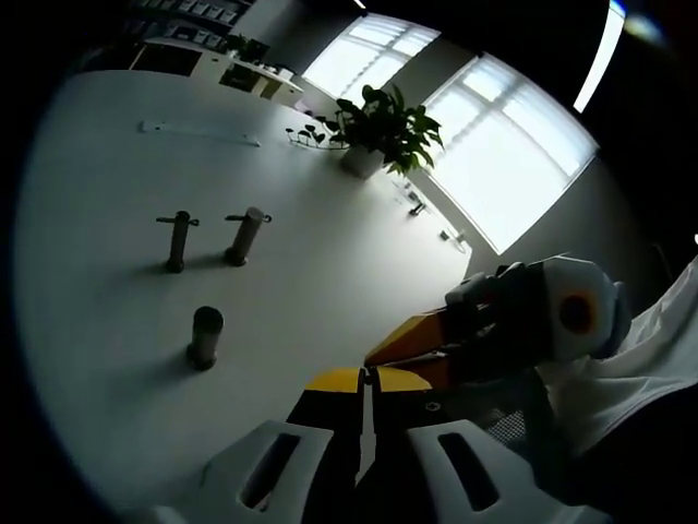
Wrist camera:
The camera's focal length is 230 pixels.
Q1. What's the z-distance of the surface at (443, 124) from the camera in cm? Answer in a sentence.
A1. Along the camera's viewing axis, the surface at (443, 124) is 216.8 cm out.

Q2. How far is the surface at (320, 358) from where the picture was taken in cm? Answer in a sentence.
A2. From the viewpoint of this photo, the surface at (320, 358) is 22.5 cm away.

Q3. Identify the one closer to the camera: the surface at (202, 382) or the surface at (310, 93). Answer in a sentence.
A3. From the camera's viewpoint, the closer of the surface at (202, 382) and the surface at (310, 93) is the surface at (202, 382).

Q4. The surface at (532, 393): more than 7.5 cm from the lens or not?
A4. Yes

